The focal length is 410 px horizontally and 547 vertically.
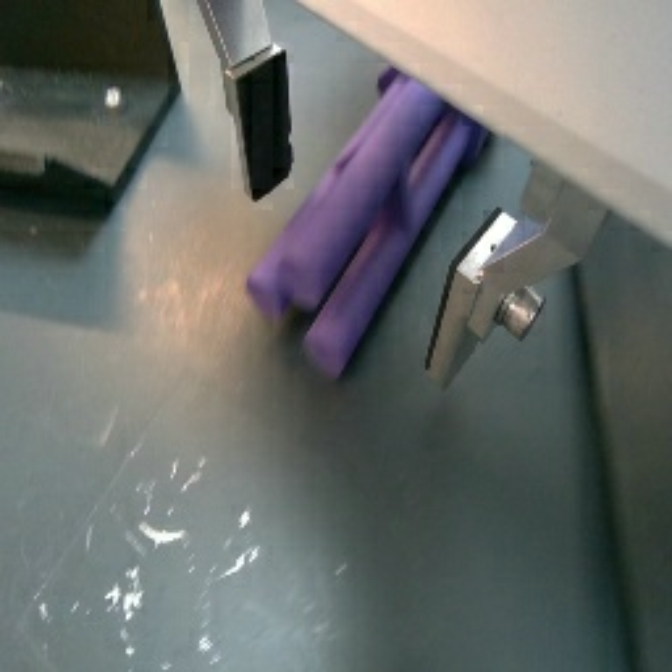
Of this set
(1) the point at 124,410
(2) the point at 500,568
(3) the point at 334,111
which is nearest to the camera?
(2) the point at 500,568

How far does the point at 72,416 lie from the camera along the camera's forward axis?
144 millimetres

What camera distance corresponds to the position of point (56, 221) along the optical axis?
19.1 cm

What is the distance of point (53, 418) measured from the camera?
0.472ft

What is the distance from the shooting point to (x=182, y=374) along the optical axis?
150 millimetres

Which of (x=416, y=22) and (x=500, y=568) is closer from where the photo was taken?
(x=416, y=22)

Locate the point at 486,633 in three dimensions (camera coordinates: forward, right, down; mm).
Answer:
(109, 43, 60)

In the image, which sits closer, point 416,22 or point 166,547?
point 416,22

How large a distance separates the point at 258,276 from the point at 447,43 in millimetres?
86

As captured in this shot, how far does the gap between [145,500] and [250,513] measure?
3.4 cm

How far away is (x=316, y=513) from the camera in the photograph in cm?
12.5

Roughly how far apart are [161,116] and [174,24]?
8.9 centimetres

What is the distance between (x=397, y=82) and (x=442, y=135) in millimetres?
26

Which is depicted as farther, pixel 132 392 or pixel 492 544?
pixel 132 392

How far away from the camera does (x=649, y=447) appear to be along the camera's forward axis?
11.4 cm

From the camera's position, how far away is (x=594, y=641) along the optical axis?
107 mm

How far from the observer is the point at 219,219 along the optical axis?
0.615 feet

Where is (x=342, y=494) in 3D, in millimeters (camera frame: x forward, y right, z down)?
(128, 4, 37)

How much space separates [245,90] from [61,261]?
4.11 inches

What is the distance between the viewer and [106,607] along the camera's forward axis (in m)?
0.116

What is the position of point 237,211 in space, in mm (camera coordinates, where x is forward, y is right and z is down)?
(189, -42, -43)

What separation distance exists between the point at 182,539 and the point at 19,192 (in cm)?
16.5

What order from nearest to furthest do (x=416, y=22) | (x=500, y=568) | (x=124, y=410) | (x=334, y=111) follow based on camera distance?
(x=416, y=22)
(x=500, y=568)
(x=124, y=410)
(x=334, y=111)
